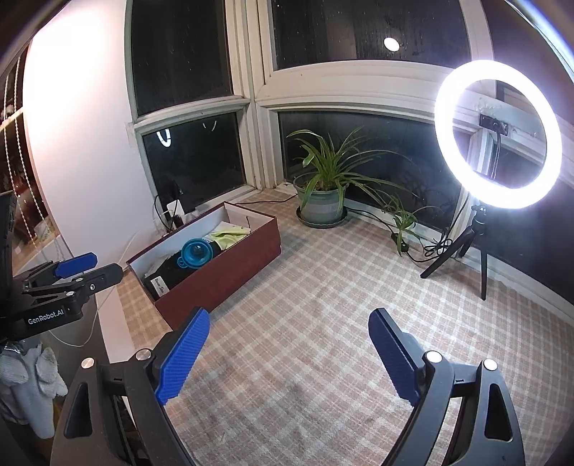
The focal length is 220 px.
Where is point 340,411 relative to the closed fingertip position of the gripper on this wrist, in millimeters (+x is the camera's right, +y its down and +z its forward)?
(74, 191, 112)

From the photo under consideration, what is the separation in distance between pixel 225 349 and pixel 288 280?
0.634 feet

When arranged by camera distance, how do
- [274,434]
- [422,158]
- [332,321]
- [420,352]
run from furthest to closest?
1. [422,158]
2. [332,321]
3. [274,434]
4. [420,352]

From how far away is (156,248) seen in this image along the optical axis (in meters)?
0.448

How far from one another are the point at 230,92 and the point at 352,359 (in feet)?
2.812

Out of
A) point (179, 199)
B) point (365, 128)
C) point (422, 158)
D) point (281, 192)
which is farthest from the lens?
point (281, 192)

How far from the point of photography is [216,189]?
772 mm

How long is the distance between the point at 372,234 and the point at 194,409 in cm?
56.4

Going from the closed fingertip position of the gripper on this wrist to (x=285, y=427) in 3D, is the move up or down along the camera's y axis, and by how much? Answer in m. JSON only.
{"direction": "down", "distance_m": 0.208}

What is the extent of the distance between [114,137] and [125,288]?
401mm

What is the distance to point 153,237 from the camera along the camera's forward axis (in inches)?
23.25

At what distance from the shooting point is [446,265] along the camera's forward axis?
0.443m

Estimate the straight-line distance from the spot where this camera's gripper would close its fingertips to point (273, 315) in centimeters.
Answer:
27.8

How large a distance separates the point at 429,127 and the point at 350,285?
0.426 metres

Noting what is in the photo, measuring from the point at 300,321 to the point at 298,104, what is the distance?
60.6cm

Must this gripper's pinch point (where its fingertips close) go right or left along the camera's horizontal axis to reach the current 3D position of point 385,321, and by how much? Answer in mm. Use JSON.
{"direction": "right", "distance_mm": 45}

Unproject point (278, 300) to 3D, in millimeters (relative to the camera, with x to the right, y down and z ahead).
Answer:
(-17, 101, 420)

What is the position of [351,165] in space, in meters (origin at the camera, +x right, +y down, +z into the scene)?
(0.176, -0.230, 0.565)

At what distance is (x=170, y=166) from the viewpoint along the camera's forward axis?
0.598 metres

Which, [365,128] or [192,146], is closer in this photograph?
[365,128]

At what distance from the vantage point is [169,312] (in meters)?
0.323

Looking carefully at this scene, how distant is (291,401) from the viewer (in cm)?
26.3

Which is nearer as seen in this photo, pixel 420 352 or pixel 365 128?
pixel 420 352

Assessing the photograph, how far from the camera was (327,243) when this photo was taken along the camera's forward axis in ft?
1.814

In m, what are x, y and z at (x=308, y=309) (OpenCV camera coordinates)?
(0.038, 0.113, 0.397)

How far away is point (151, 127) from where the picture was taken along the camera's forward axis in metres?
0.471
